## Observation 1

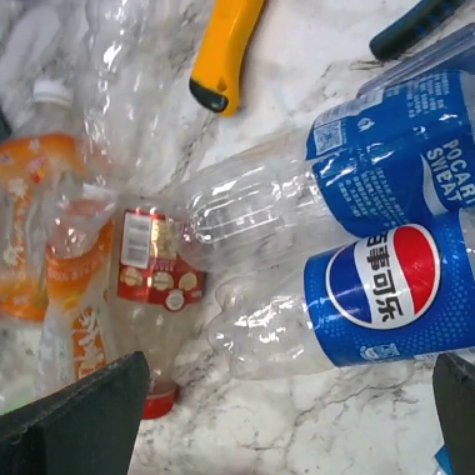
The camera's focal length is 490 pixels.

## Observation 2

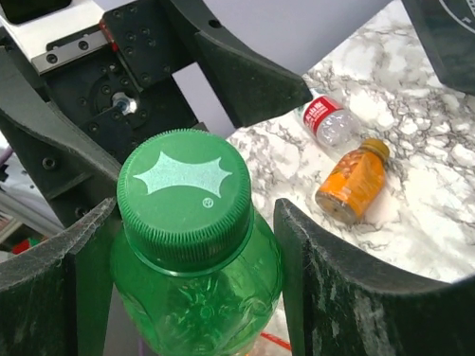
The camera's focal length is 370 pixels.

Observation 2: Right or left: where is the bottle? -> Right
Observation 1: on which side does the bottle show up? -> Right
